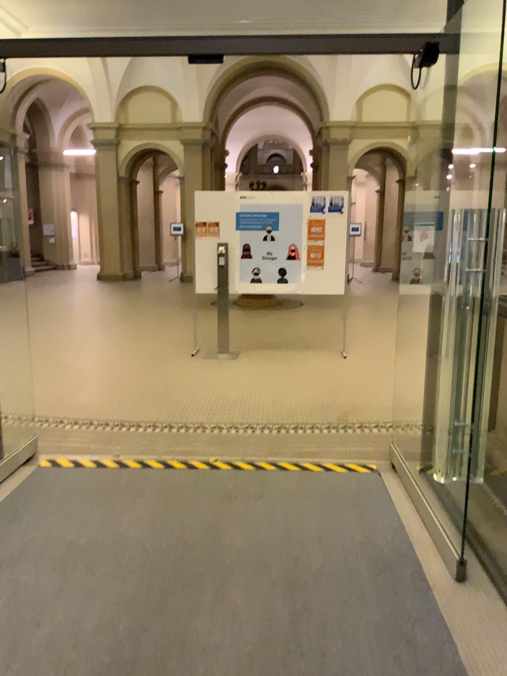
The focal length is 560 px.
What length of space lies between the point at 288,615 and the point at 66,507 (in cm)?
143

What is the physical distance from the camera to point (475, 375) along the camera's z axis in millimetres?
2279

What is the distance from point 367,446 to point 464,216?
213 centimetres

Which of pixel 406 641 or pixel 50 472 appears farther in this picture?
pixel 50 472

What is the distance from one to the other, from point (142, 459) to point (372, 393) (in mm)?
2256

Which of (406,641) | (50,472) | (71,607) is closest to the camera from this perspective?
(406,641)

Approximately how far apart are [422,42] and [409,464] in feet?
8.07

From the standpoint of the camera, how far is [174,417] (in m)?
4.48

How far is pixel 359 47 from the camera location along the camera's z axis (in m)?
3.05

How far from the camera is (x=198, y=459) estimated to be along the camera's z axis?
3652 mm

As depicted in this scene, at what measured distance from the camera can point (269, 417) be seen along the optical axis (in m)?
4.48

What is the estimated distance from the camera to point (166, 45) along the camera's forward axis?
3076 millimetres

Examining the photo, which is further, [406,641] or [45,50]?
[45,50]

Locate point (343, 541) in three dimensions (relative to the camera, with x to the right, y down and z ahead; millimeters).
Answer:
(432, 1002, 2662)

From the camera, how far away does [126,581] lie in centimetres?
234

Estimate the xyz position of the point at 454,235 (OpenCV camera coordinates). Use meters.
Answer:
(0.79, -0.37, 2.19)

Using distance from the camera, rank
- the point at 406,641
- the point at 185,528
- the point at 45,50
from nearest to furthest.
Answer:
the point at 406,641, the point at 185,528, the point at 45,50

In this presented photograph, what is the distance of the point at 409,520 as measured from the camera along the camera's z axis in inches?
112

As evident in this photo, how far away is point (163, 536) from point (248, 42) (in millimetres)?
2617

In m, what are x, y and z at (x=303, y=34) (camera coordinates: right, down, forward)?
(0.28, -1.61, 3.03)

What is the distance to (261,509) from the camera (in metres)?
2.98

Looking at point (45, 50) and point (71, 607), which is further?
point (45, 50)

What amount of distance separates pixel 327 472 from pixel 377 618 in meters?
1.35
